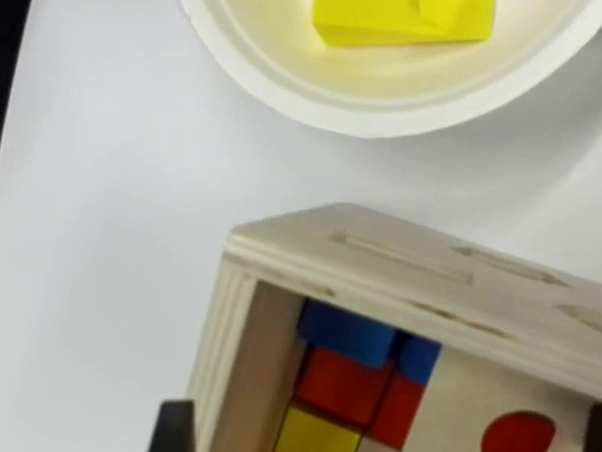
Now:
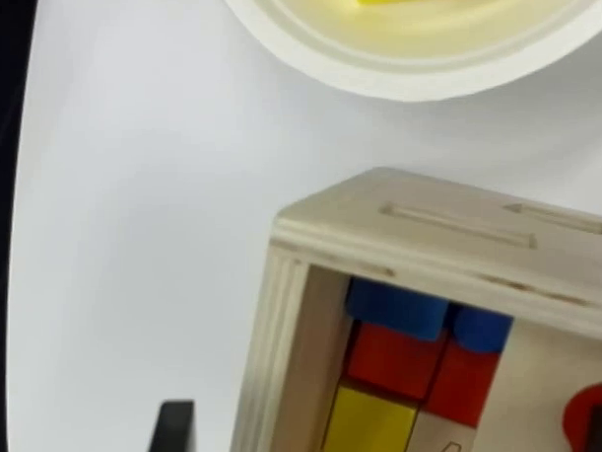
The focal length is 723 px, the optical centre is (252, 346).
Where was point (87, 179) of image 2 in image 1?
[59, 194]
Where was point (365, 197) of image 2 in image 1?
[313, 223]
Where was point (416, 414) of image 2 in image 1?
[359, 439]
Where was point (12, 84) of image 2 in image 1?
[4, 106]
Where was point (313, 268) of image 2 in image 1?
[261, 284]
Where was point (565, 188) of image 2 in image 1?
[509, 231]
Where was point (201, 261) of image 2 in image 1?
[164, 280]
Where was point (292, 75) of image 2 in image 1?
[260, 108]
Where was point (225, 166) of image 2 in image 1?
[192, 190]
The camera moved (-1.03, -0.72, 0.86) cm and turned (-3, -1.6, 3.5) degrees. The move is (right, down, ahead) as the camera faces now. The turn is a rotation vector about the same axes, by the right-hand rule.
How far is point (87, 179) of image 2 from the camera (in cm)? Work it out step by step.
Same point in image 1: (59, 194)
Lens distortion: small
Without the rotation = (59, 194) rotated by (3, 1.6, -3.5) degrees = (68, 167)
Parallax in x = 68 - 87 = -19 px
Pixels from centre = 68 - 252 = -184 px
Depth = (focal length × move right - pixels from centre × move ahead) / parallax = (723 × (-1.03) - (-184) × 0.86) / (-19) = (-744.69 - (-158.24)) / (-19) = -586.45 / (-19) = 30.9 cm
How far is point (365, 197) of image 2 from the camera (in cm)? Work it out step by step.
Same point in image 1: (313, 223)
Lens distortion: small
Without the rotation = (313, 223) rotated by (3, 1.6, -3.5) degrees = (325, 179)
Parallax in x = 325 - 365 = -40 px
Pixels from centre = 325 - 252 = 73 px
Depth = (focal length × move right - pixels from centre × move ahead) / parallax = (723 × (-1.03) - 73 × 0.86) / (-40) = (-744.69 - 62.78) / (-40) = -807.47 / (-40) = 20.2 cm
